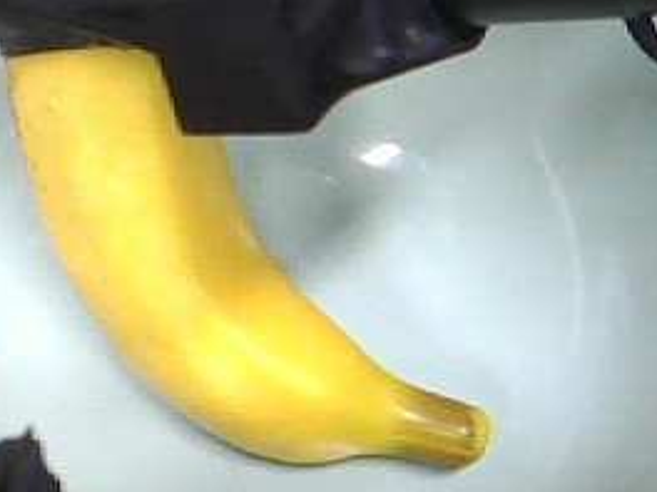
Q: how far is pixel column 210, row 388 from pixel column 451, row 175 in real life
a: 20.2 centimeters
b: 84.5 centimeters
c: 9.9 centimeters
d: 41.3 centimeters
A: c: 9.9 centimeters
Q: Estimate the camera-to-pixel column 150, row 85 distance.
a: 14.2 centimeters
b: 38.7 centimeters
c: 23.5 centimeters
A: c: 23.5 centimeters
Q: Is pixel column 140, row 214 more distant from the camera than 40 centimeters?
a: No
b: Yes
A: a: No
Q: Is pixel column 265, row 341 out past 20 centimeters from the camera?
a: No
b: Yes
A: b: Yes
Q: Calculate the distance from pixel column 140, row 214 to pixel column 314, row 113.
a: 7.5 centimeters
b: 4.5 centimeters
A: a: 7.5 centimeters
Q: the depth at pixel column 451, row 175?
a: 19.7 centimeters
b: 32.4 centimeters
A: b: 32.4 centimeters
